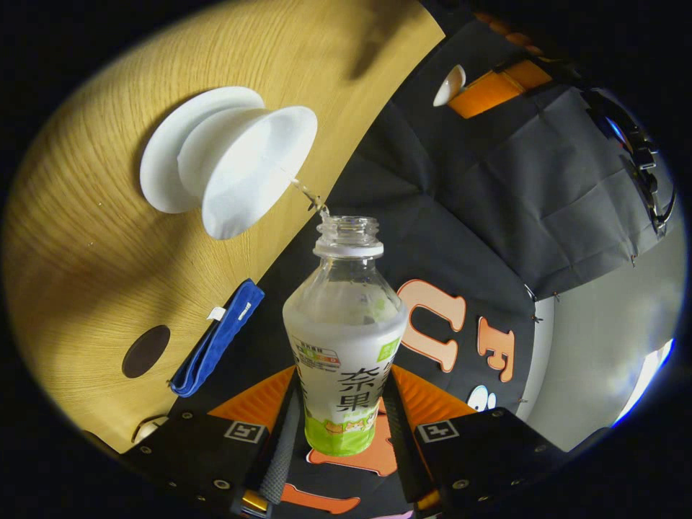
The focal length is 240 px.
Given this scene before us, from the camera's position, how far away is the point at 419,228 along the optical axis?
2.424 ft

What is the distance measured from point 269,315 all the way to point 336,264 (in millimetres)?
512

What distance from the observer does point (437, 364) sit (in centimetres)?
58.0

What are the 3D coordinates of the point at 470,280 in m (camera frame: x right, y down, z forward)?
(0.458, 0.083, 0.758)

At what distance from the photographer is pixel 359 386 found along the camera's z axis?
0.295 ft

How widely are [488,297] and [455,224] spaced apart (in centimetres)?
35.1

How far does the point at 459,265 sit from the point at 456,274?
0.041 meters

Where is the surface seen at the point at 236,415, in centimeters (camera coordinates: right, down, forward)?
(-4.7, 7.6, 6.9)

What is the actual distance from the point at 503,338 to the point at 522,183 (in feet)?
2.481

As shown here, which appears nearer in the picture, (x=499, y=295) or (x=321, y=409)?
(x=321, y=409)

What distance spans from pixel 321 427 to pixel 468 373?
72.5 centimetres

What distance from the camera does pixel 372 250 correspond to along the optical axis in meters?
0.091

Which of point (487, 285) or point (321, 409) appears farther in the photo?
point (487, 285)

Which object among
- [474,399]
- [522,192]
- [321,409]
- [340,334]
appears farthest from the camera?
[522,192]

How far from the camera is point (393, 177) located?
2.398ft

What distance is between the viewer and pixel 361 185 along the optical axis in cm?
71.1

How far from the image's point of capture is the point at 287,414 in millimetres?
78

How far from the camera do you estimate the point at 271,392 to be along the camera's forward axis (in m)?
0.094

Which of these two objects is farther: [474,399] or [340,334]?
[474,399]

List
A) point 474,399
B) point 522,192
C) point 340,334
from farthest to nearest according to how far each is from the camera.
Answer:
point 522,192 > point 474,399 > point 340,334

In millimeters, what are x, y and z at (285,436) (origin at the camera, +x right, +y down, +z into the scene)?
(-24, 83, 66)

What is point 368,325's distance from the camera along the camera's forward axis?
0.267ft

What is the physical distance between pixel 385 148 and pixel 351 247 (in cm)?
77.1
